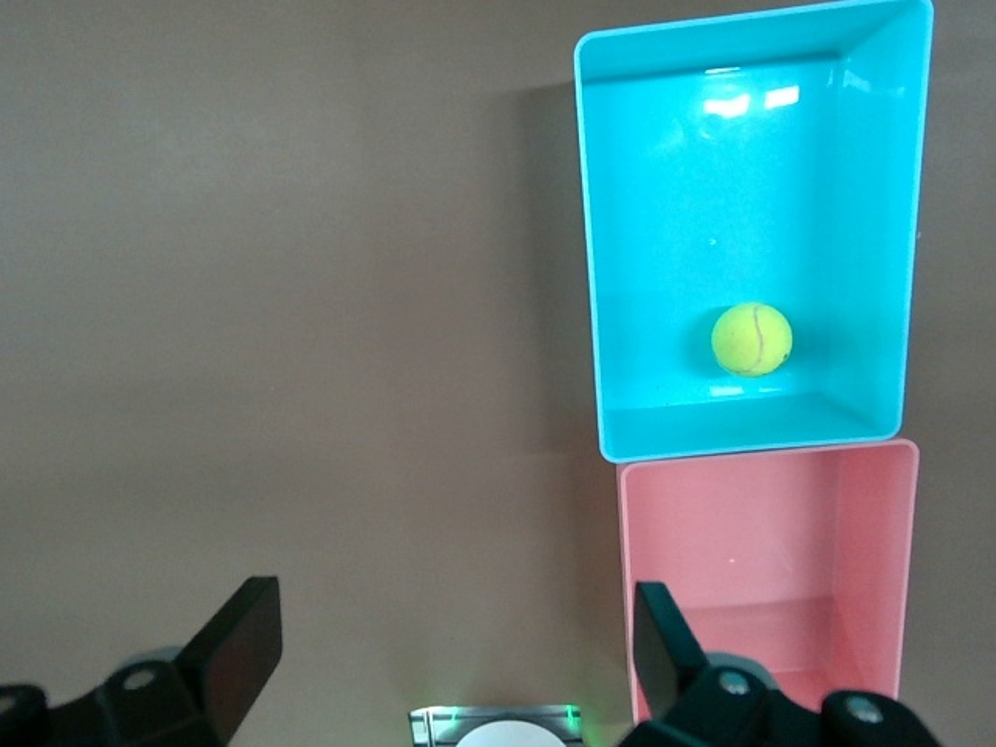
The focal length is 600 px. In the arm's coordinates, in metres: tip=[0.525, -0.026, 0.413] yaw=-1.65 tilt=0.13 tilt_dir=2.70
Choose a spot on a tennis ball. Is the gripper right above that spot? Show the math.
Tennis ball: pixel (752, 335)
Going straight down, the gripper lands at: (506, 334)
Error right in the image ≈ 0.206 m
Error up in the image ≈ 0.009 m
Image right, in the arm's axes = (cos(yaw), sin(yaw)) = (cos(-1.65), sin(-1.65)) = (-0.079, -0.997)
Image up, in the arm's axes = (-sin(yaw), cos(yaw)) = (0.997, -0.079)
Move = error right × image right + error up × image up = 0.206 × (-0.079, -0.997) + 0.009 × (0.997, -0.079) = (-0.007, -0.206) m
Goal = tip + move = (0.525, -0.026) + (-0.007, -0.206) = (0.518, -0.232) m
Distance to move = √((-0.007)² + (-0.206)²) = 0.206 m
Lined up (within 0.02 m)? 0.206 ≥ 0.02, so no
